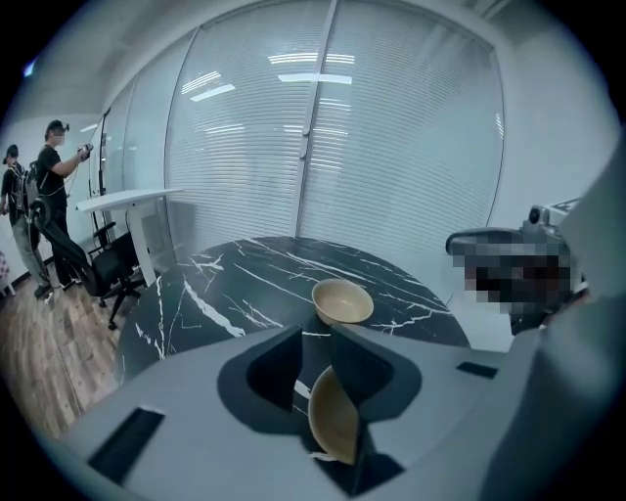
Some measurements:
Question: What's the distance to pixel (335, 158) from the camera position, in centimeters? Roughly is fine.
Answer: 62cm.

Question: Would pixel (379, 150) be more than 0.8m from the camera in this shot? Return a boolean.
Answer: False

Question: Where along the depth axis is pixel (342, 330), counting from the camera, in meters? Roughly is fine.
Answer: 0.09m.

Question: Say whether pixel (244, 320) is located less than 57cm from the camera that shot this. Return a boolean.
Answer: True

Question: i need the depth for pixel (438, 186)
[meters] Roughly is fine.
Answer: 0.56m.

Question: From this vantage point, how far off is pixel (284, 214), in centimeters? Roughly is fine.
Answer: 75cm.

